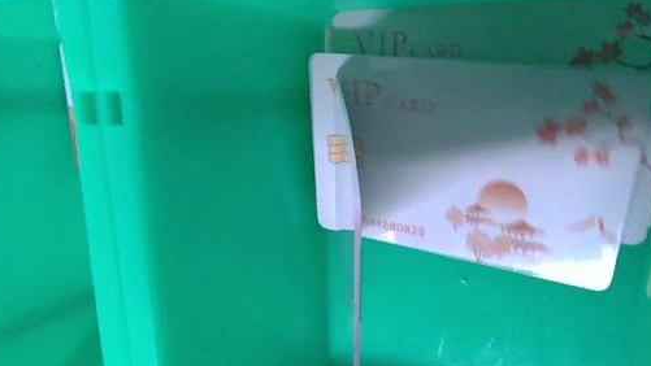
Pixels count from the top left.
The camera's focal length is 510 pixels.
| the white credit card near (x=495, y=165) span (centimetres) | 8.5 |
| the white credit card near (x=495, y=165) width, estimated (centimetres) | 5.1 |
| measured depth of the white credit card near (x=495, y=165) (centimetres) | 12.9 |
